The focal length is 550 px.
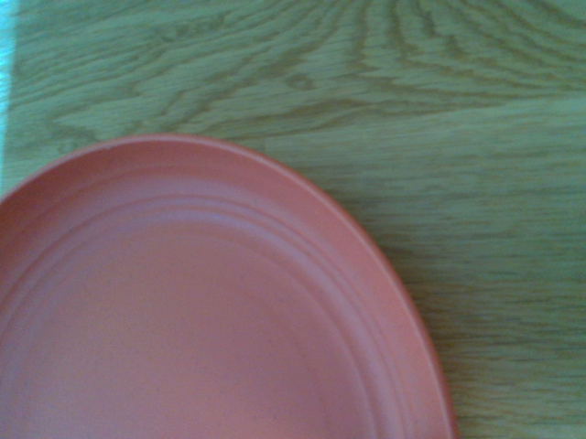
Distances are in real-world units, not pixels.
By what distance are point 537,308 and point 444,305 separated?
0.028m

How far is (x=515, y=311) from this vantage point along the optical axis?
0.178 metres

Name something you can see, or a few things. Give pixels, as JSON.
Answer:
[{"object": "plate", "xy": [183, 310]}]

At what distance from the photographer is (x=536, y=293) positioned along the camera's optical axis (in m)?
0.177

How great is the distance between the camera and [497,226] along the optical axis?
18.5cm

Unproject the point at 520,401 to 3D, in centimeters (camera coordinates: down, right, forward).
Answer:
(5.8, 7.0, 17.3)

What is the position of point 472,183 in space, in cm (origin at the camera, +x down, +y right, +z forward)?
(-1.1, 6.1, 19.1)

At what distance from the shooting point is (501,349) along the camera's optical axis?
17.8cm

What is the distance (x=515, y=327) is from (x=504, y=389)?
0.064 ft

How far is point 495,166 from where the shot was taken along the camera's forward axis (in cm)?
18.9

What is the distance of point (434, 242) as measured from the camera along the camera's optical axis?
192 millimetres

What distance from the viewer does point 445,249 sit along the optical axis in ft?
0.623

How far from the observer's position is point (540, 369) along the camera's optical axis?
17.3cm

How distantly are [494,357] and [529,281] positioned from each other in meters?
0.027
